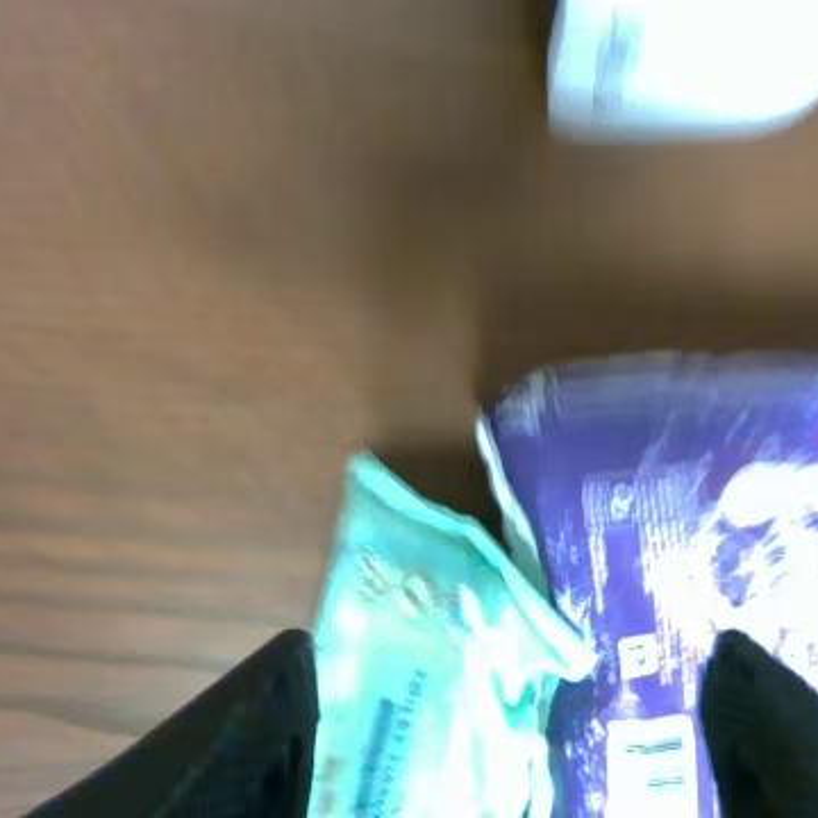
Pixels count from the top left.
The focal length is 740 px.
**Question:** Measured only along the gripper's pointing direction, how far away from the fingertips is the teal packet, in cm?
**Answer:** 6.4 cm

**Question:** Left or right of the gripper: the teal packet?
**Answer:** Left

